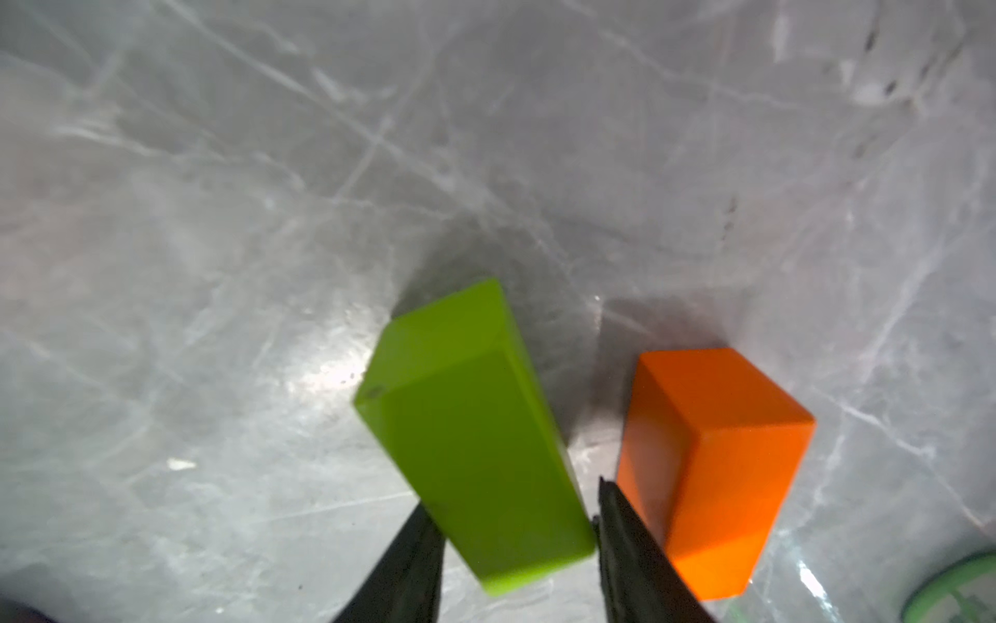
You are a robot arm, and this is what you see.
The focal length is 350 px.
### how do i move the hand so it points straight at the orange block at pixel (x=706, y=463), left/right and up/down
Options: left by 1.7 in, down by 1.0 in | right by 1.7 in, down by 1.0 in | left by 1.7 in, up by 1.0 in | right by 1.7 in, up by 1.0 in
right by 1.7 in, up by 1.0 in

### Quick sanity check: is the green bar at pixel (x=463, y=409) closer than 1 in to the end effector tips?
Options: No | Yes
No

